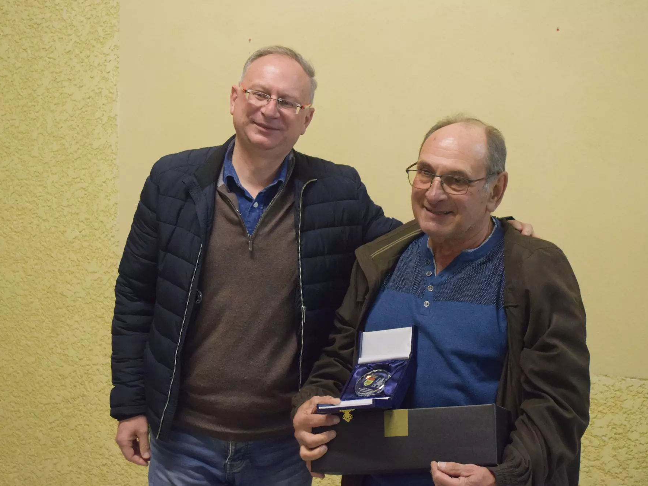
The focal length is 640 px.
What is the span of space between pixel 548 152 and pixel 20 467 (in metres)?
2.40

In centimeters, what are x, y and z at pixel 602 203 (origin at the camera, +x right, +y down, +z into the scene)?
(81, -11, 184)

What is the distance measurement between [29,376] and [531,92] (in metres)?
2.18

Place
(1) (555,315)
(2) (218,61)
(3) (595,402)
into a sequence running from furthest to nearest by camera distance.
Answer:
(2) (218,61), (3) (595,402), (1) (555,315)

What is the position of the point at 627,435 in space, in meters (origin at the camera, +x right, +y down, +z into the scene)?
(0.89, 0.56, 1.85)

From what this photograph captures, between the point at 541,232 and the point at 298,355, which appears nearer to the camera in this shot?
the point at 298,355

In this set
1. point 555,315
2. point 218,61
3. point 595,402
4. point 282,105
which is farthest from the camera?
point 218,61

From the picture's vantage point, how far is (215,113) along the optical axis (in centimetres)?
227

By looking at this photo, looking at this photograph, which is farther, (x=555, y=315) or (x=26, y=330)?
(x=26, y=330)

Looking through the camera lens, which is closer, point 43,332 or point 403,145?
point 403,145

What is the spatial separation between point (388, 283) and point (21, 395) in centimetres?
195

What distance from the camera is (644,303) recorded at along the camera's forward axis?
71.8 inches

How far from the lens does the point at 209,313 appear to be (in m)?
1.50

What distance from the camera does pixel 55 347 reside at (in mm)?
2547

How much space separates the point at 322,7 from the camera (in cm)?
209

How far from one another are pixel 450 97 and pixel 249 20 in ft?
2.48

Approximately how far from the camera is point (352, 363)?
1370mm

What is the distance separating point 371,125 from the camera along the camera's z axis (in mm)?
2072

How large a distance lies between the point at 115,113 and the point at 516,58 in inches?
56.9

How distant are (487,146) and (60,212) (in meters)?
1.82

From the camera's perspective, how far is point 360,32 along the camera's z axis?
2.06m

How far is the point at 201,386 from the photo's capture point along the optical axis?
1.51 meters

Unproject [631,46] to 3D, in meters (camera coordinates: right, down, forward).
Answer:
(0.87, -0.56, 1.80)
